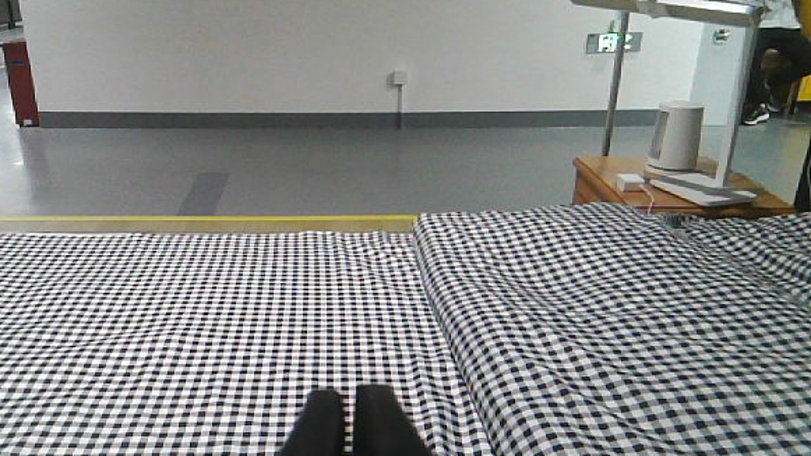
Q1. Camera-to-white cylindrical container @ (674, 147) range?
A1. Roughly 181.5 centimeters

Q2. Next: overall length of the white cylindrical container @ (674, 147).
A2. Roughly 18.0 centimeters

